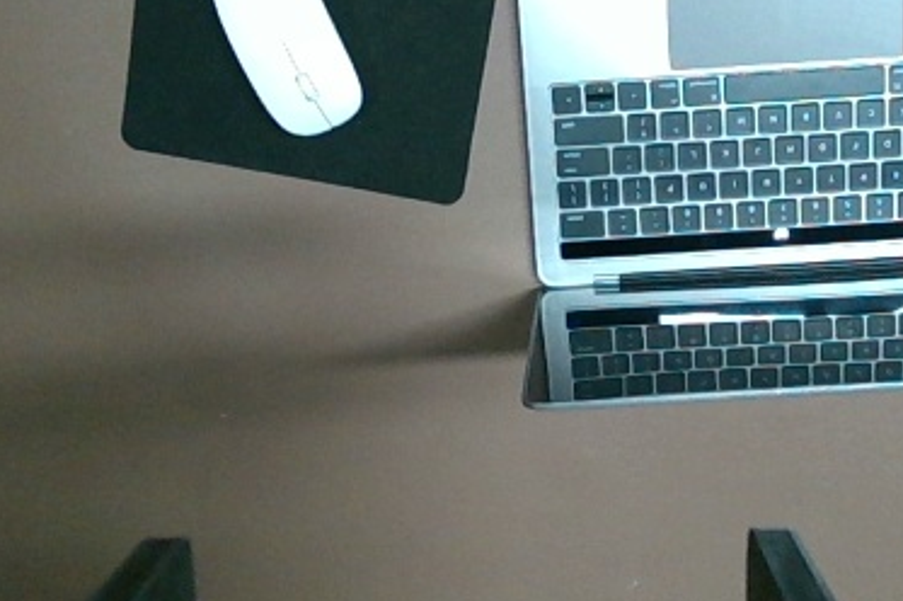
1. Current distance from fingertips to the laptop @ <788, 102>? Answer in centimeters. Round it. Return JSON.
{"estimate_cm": 42}
